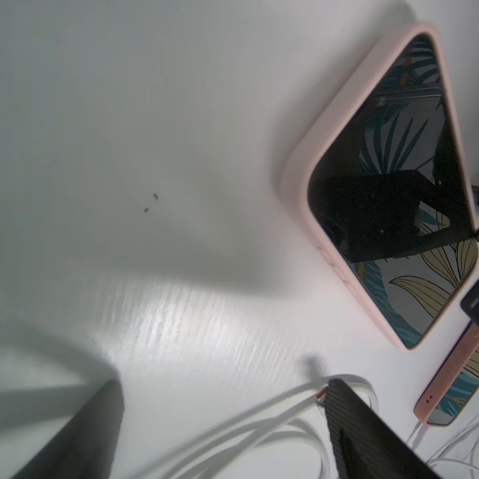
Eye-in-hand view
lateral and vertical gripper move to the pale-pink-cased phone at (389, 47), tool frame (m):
0.055 right, then 0.101 up
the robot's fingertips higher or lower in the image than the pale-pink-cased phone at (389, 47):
lower
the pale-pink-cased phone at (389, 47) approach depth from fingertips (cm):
4.4
